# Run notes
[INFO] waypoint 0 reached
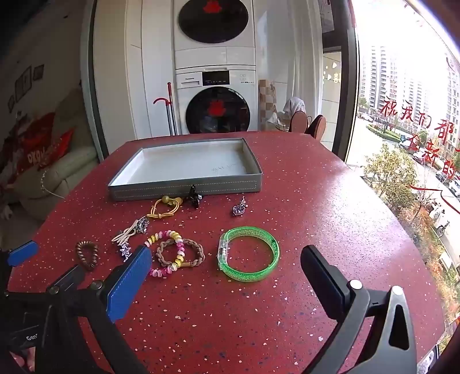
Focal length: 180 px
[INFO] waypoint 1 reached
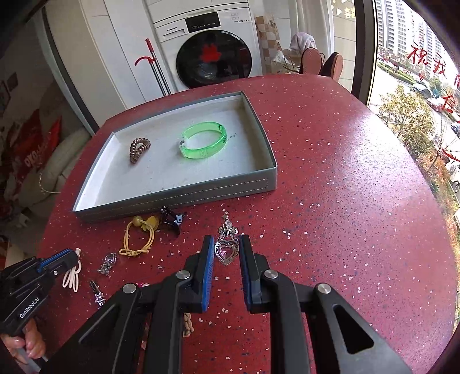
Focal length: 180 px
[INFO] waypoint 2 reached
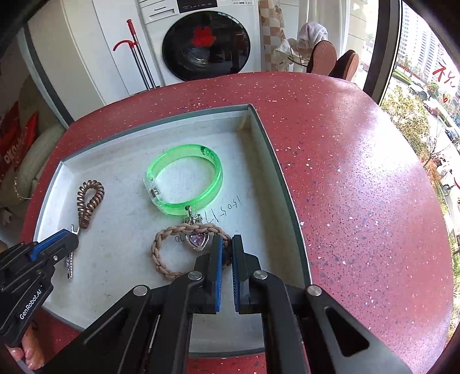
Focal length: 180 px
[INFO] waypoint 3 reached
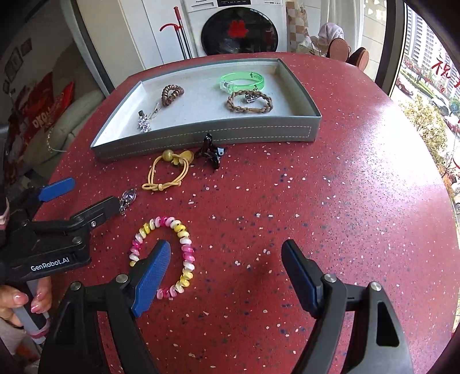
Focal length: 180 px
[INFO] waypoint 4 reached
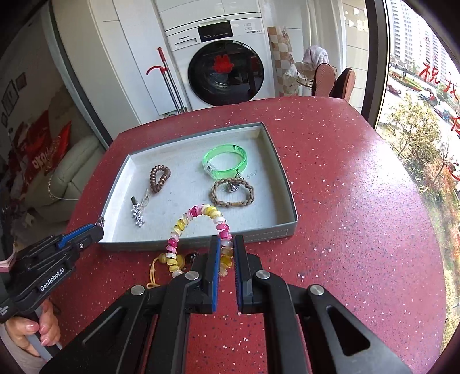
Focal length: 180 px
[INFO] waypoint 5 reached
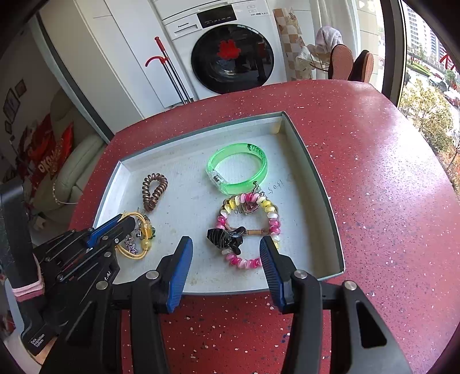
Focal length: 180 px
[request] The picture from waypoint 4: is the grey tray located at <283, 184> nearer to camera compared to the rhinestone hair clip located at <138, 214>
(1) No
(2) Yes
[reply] (2) Yes
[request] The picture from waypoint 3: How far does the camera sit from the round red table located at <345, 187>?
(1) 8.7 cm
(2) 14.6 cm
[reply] (2) 14.6 cm
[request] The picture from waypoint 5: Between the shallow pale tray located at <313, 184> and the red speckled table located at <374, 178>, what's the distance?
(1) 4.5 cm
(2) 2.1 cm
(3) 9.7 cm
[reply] (3) 9.7 cm
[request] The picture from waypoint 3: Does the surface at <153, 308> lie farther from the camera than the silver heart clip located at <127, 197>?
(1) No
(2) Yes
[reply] (1) No
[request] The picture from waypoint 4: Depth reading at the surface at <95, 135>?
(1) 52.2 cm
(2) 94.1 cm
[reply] (2) 94.1 cm
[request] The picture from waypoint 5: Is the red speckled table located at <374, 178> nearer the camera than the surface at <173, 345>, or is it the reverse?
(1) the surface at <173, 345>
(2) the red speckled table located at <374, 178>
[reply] (1) the surface at <173, 345>
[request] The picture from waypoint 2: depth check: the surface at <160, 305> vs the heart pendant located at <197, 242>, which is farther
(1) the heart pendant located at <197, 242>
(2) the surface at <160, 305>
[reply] (1) the heart pendant located at <197, 242>
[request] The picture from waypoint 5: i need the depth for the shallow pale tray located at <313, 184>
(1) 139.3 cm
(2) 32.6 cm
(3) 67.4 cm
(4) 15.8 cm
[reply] (4) 15.8 cm
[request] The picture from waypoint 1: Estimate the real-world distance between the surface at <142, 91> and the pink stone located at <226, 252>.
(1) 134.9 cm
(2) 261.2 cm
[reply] (1) 134.9 cm
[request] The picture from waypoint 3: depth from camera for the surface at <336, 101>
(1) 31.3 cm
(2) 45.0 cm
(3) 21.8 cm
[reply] (3) 21.8 cm
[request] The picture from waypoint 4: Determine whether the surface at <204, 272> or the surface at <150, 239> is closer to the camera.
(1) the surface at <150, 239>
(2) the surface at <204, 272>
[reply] (2) the surface at <204, 272>
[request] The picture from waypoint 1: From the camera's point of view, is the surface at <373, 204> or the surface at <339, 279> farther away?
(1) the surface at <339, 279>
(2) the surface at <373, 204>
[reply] (2) the surface at <373, 204>
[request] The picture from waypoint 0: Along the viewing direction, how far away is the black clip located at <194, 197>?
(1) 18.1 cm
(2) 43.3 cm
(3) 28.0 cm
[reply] (3) 28.0 cm
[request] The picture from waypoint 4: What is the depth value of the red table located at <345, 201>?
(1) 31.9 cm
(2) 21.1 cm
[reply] (2) 21.1 cm
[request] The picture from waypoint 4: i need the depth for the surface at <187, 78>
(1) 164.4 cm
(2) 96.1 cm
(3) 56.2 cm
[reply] (2) 96.1 cm
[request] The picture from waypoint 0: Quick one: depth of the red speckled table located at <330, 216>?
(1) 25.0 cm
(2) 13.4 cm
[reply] (1) 25.0 cm
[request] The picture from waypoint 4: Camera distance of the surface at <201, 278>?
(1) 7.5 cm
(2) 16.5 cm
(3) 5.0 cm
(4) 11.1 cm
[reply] (1) 7.5 cm
